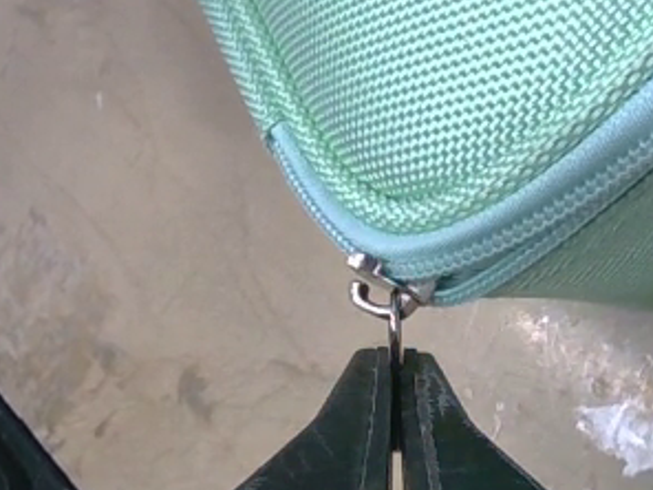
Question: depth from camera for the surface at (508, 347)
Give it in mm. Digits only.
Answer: 212

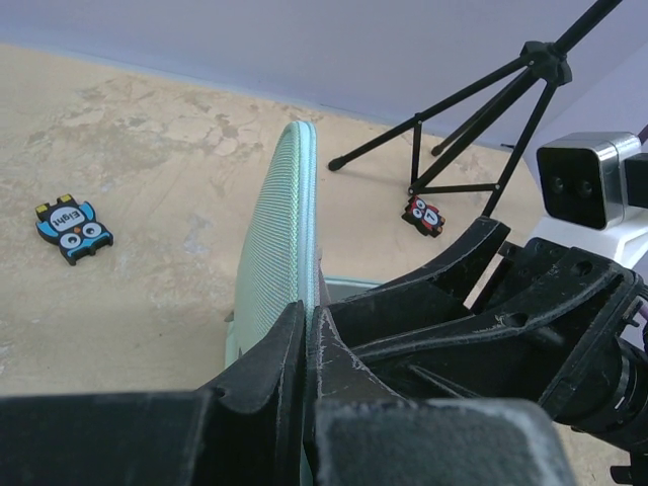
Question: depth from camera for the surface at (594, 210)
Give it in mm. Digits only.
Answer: 184

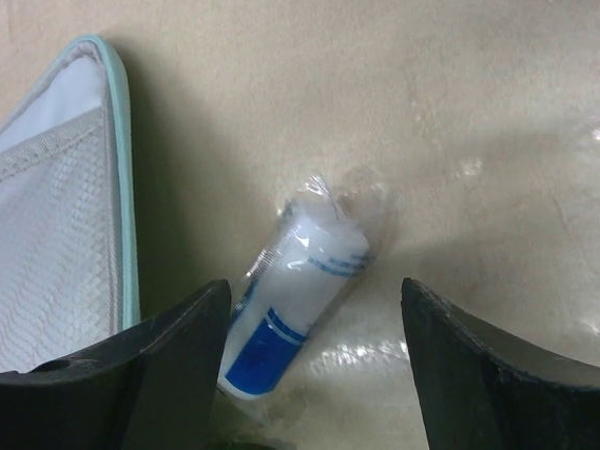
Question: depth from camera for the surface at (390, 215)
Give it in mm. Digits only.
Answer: 158

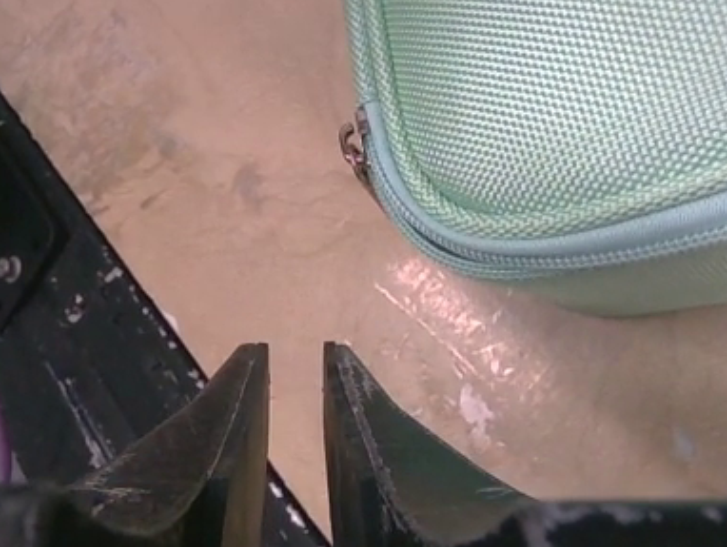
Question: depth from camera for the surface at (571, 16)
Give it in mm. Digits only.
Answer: 145

